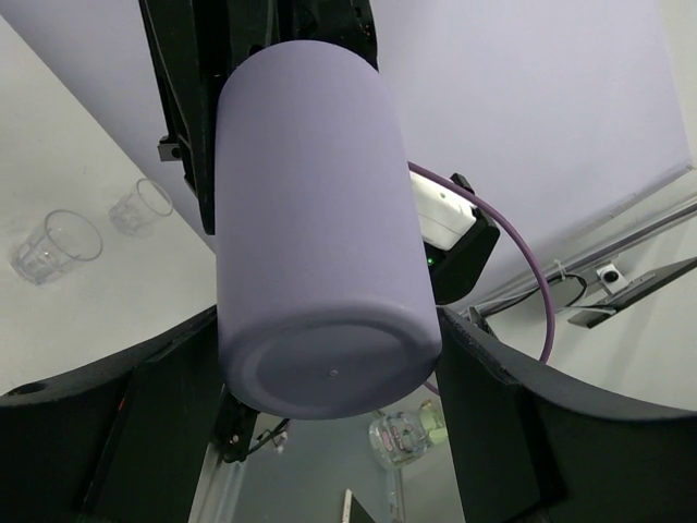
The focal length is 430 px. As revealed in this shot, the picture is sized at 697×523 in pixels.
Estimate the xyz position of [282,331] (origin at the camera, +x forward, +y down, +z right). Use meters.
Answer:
(0.101, 0.016, -0.015)

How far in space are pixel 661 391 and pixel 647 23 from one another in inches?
34.95

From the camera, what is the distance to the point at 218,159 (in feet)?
0.508

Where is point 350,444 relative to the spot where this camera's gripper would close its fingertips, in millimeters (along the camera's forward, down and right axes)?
(745, 360, 13)

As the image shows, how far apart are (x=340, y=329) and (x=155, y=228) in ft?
2.209

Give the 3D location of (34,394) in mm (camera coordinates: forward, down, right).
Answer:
(70, 22, -52)

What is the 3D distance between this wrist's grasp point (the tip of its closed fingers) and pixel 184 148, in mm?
132

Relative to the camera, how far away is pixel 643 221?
0.827m

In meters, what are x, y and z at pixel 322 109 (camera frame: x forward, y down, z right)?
(0.140, -0.051, -0.008)

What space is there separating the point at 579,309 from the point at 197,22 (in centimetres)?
76.8

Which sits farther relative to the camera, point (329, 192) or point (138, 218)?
point (138, 218)

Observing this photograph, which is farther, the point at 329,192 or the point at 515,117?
the point at 515,117

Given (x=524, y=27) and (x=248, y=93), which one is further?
(x=524, y=27)

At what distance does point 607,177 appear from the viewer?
0.815m

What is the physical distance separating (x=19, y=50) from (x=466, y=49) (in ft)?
2.277

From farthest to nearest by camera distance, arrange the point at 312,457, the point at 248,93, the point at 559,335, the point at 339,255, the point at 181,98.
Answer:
the point at 559,335 → the point at 312,457 → the point at 181,98 → the point at 248,93 → the point at 339,255

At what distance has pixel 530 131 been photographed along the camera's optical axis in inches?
30.48

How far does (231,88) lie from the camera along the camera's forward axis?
0.167 metres

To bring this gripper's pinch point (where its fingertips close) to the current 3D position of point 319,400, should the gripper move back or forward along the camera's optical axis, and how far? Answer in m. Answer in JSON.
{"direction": "back", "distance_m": 0.021}

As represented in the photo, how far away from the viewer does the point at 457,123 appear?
0.766 metres

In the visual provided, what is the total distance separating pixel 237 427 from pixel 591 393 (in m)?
0.598

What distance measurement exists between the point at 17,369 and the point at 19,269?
0.377ft

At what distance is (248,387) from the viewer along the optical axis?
0.116 metres

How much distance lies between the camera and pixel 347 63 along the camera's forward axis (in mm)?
165

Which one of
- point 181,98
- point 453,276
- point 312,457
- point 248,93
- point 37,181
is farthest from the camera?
point 312,457

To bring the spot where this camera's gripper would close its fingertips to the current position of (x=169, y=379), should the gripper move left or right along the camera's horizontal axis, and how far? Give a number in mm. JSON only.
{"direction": "left", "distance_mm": 35}

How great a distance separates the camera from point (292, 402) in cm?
12.6
